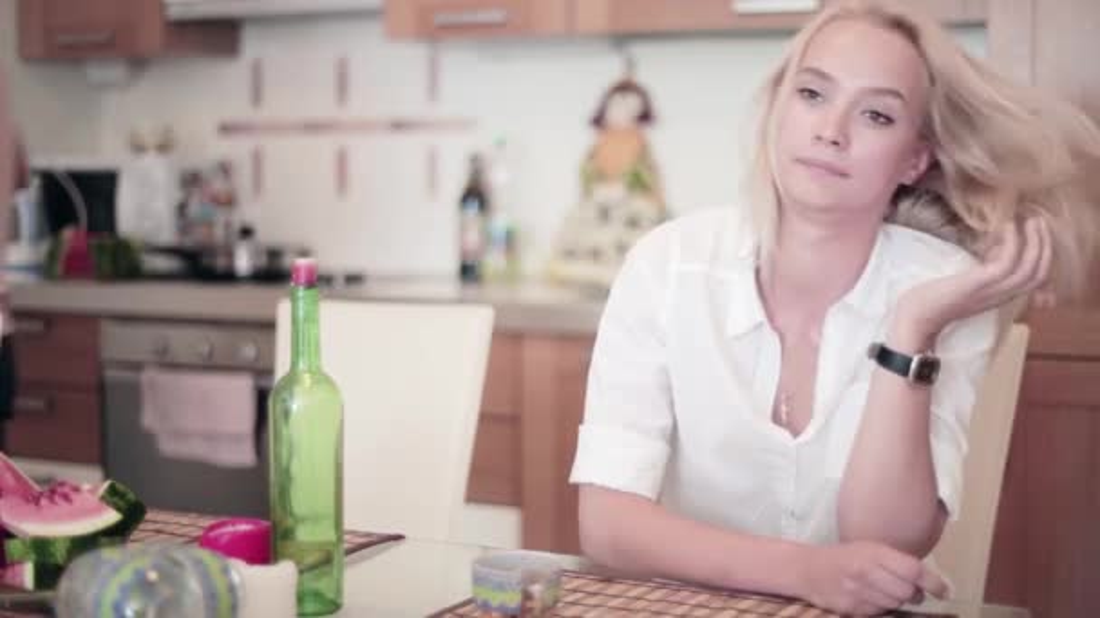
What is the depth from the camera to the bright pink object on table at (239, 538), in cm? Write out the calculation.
Opposite edges: (197, 539), (272, 539)
Physical size across the line of sight ≈ 6.9 cm
Apparent size = 272 - 197 = 75 px
Focal length ≈ 1520 px
Distance = focal length * physical size / apparent size = 1520 * 6.9 / 75 = 139.8 cm
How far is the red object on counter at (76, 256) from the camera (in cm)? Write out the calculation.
Opposite edges: (76, 227), (76, 279)
Physical size across the line of sight ≈ 13.0 cm
Apparent size = 279 - 227 = 52 px
Distance = focal length * physical size / apparent size = 1520 * 13.0 / 52 = 380.0 cm
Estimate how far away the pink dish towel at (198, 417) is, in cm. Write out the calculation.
Opposite edges: (140, 416), (256, 416)
Physical size across the line of sight ≈ 26.4 cm
Apparent size = 256 - 140 = 116 px
Distance = focal length * physical size / apparent size = 1520 * 26.4 / 116 = 345.9 cm
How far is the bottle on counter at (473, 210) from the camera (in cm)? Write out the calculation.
Opposite edges: (474, 153), (473, 282)
Physical size across the line of sight ≈ 31.1 cm
Apparent size = sqrt((474 - 473)^2 + (282 - 153)^2) = 129 px
Distance = focal length * physical size / apparent size = 1520 * 31.1 / 129 = 366.4 cm
